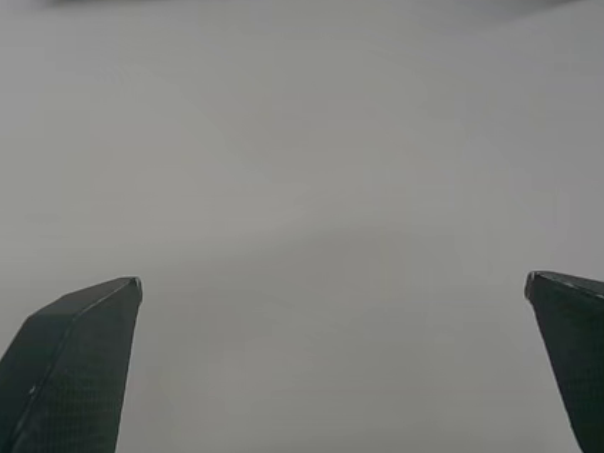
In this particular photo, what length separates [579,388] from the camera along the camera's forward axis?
3.43 inches

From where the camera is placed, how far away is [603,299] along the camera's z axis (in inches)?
3.15

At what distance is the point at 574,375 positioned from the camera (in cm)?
8.8

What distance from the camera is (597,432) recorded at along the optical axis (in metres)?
0.082

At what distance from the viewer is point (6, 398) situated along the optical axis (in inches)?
2.33

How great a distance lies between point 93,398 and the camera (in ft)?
0.242

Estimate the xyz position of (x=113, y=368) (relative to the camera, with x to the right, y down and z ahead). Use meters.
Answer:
(-0.029, 0.022, 0.084)

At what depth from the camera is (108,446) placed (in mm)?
80

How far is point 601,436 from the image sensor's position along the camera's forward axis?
81mm

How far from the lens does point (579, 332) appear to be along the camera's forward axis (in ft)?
0.283
